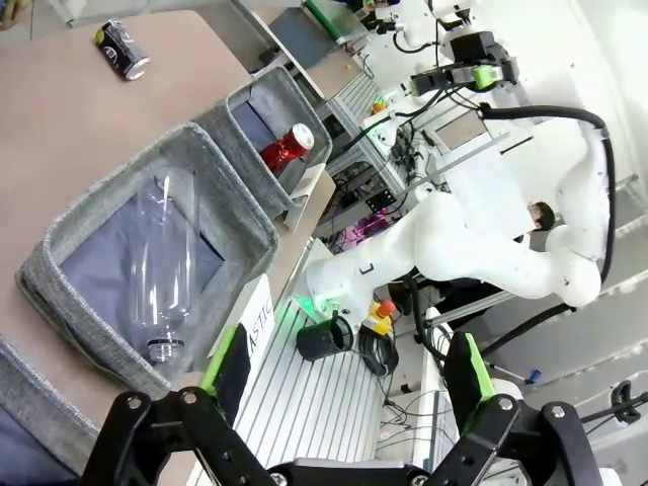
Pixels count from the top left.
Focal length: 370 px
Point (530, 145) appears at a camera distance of 2667mm.
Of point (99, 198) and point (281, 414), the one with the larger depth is point (281, 414).
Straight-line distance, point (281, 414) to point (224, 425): 655mm.
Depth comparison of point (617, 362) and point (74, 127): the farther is point (617, 362).
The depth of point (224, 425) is 85mm.
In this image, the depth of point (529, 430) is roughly 86mm.
